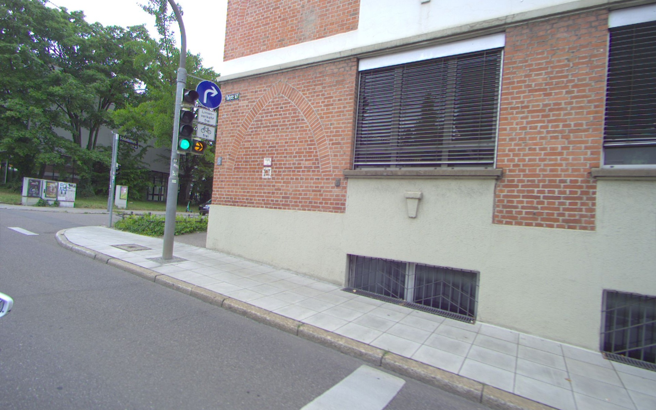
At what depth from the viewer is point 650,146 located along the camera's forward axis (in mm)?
4481

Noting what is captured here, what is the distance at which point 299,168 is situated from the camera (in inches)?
285

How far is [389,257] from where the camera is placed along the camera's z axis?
6053 millimetres

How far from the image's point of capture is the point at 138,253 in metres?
7.38

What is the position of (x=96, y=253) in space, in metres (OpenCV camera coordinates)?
(-4.90, 0.79, 7.08)

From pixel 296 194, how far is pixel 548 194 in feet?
15.0

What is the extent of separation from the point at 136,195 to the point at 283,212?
112 ft

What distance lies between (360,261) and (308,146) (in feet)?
8.49

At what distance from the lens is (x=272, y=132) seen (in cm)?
764

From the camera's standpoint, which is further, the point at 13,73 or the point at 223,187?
the point at 13,73

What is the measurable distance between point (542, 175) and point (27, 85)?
2973cm

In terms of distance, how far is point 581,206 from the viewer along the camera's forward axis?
15.4 ft

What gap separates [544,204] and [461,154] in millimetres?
1434

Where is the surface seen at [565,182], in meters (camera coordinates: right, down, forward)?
(3.38, -0.44, 4.83)

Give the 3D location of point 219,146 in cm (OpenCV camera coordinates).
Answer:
(-277, -165, 851)

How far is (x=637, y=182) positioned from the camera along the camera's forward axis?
4.37 meters

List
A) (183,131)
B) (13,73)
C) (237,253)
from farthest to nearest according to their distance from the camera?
(13,73) → (237,253) → (183,131)

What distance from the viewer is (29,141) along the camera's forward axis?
78.0 feet

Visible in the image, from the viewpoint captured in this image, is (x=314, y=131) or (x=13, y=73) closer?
(x=314, y=131)

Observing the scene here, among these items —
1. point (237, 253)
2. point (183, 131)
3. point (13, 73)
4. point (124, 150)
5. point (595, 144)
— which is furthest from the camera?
point (124, 150)

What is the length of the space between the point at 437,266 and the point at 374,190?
172cm

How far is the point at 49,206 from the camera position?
19.5 m

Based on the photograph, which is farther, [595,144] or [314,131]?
[314,131]
